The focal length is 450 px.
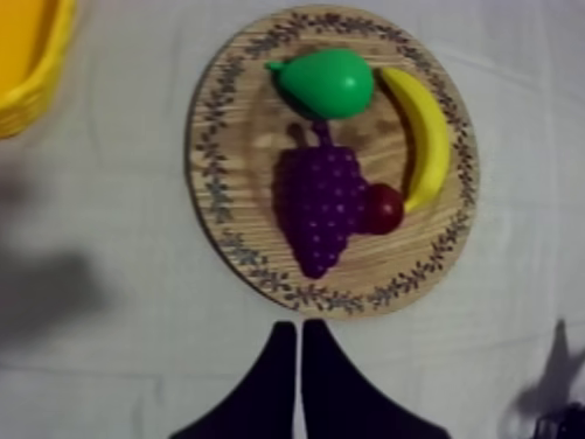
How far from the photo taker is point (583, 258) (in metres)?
0.573

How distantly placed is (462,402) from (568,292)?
23.6 centimetres

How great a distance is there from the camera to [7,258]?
1.114 ft

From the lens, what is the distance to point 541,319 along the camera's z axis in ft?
1.734

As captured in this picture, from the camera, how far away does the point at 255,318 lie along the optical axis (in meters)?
0.411

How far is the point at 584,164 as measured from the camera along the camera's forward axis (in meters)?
0.598

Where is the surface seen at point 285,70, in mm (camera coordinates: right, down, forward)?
(-7, -142, 417)

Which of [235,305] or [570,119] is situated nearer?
[235,305]

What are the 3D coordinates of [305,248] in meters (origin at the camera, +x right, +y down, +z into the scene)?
(0.011, 0.025, 0.403)

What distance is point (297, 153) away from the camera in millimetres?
440

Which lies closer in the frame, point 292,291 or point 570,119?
point 292,291

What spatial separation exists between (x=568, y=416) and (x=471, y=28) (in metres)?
0.566

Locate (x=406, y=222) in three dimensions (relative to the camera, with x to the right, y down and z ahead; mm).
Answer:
(120, 3, 466)

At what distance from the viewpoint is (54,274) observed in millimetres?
354

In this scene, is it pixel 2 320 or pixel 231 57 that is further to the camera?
pixel 231 57

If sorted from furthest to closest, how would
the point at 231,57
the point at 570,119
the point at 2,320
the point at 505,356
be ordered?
the point at 570,119, the point at 505,356, the point at 231,57, the point at 2,320

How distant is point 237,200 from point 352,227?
0.107 m

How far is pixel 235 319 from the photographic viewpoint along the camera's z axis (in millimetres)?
404

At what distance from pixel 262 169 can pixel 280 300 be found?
12.4 cm

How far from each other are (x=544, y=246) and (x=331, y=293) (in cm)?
32.7

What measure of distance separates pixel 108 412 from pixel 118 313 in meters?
0.093

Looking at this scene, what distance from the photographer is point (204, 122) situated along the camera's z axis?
1.333ft

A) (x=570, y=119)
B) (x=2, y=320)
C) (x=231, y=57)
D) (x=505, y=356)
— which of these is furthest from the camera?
(x=570, y=119)
